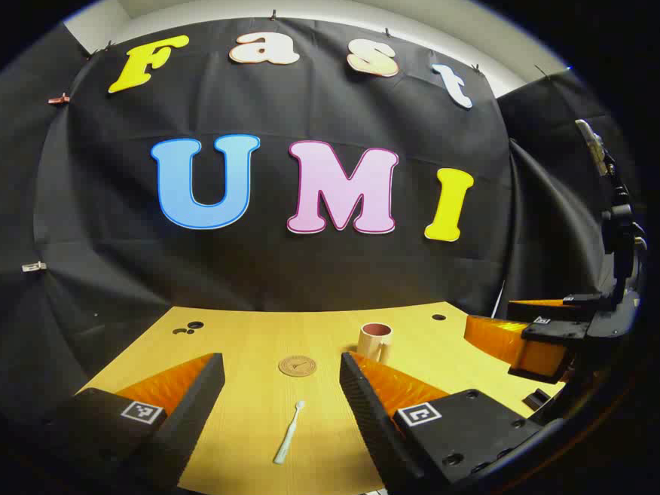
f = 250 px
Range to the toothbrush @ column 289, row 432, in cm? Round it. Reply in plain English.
The range from the camera to the toothbrush @ column 289, row 432 is 27 centimetres.
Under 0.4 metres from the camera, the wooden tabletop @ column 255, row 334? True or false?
False
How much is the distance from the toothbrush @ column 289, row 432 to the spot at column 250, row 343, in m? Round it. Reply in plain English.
The straight-line distance between the toothbrush @ column 289, row 432 and the spot at column 250, row 343 is 0.33 metres.
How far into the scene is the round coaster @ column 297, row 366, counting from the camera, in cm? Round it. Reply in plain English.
From the viewpoint of this photo, the round coaster @ column 297, row 366 is 48 centimetres away.
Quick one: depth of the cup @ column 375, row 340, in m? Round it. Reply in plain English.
The depth of the cup @ column 375, row 340 is 0.50 metres.
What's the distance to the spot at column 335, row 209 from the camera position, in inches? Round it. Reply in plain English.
Measured from the camera, the spot at column 335, row 209 is 29 inches away.
